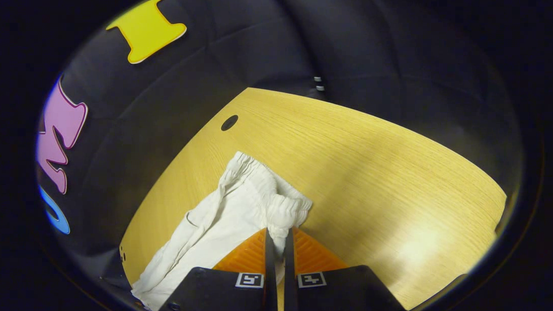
* **the point at (161,145) depth:** 48.2 cm.
* **direct distance the point at (214,96)–the point at (252,72):** 17.7 cm.
* **deeper of the point at (252,72) and the point at (354,274):** The point at (252,72).
* **spatial distance the point at (211,66) to the point at (218,75):** 4.7 cm.
* **camera proximity the point at (211,66) vs the point at (214,96):** The point at (211,66).
* **distance between the point at (161,145) and the point at (354,274):** 63.7 cm.
* **depth reading for the point at (218,75):** 47.1 cm.
* **the point at (140,137) depth estimate:** 40.2 cm.
